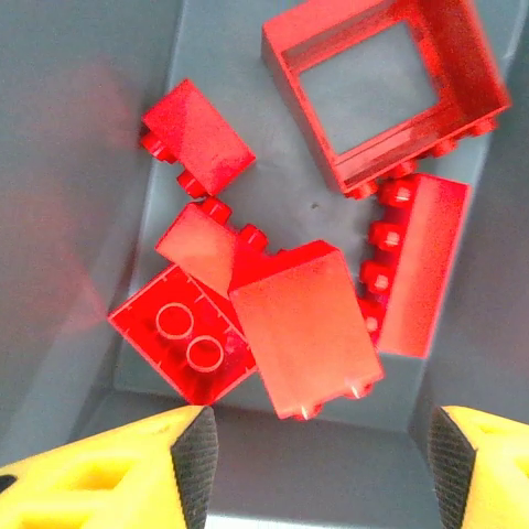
| the grey-blue bin at x=73, y=222 lateral offset from jaws (inches) | 2.3 to the left |
| end effector to the grey-blue bin at x=73, y=222 axial (inches) | 1.1 |
